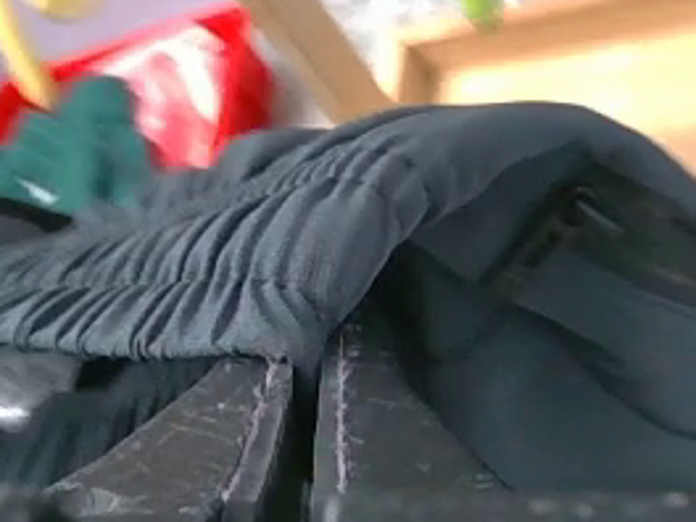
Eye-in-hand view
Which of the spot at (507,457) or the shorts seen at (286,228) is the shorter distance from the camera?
the shorts seen at (286,228)
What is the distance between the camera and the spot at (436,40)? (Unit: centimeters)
76.0 cm
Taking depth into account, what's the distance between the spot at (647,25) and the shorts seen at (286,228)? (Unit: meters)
0.640 m
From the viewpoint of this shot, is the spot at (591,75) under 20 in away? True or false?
false
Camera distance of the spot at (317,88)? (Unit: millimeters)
623 mm
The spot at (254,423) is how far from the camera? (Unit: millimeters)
94 mm
